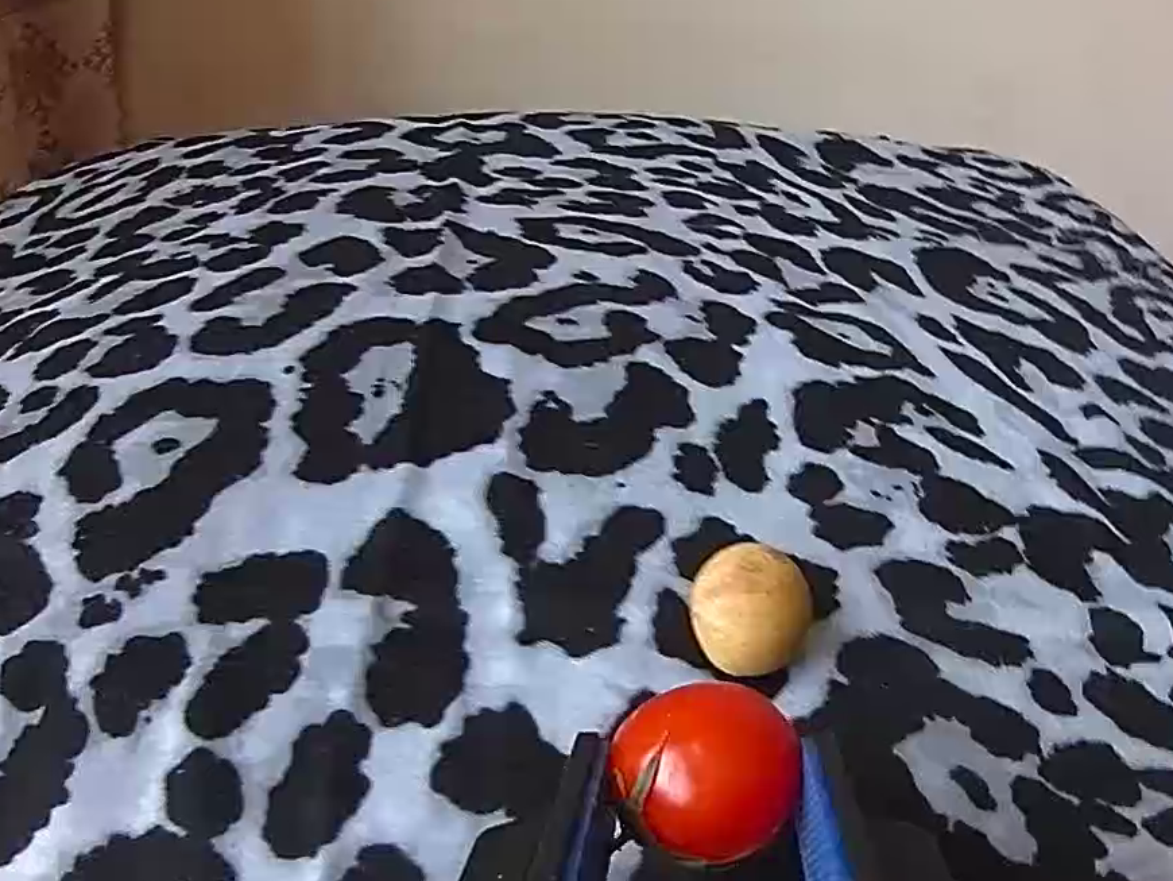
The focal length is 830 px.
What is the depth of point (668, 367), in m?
0.256
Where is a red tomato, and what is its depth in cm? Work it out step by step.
Pixel: (709, 764)
Endpoints: (649, 700), (770, 839)
Size in pixels = sqrt((770 - 649)**2 + (839 - 700)**2) = 184 px
Physical size ~ 2.6 cm
Distance = focal length * physical size / size in pixels = 830 * 2.6 / 184 = 11.7 cm
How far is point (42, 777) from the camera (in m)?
0.130
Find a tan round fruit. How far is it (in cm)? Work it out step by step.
Pixel: (747, 594)
Endpoints: (689, 609), (810, 609)
Size in pixels = 810 - 689 = 121 px
Physical size ~ 2.6 cm
Distance = focal length * physical size / size in pixels = 830 * 2.6 / 121 = 17.8 cm
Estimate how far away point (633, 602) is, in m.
0.192
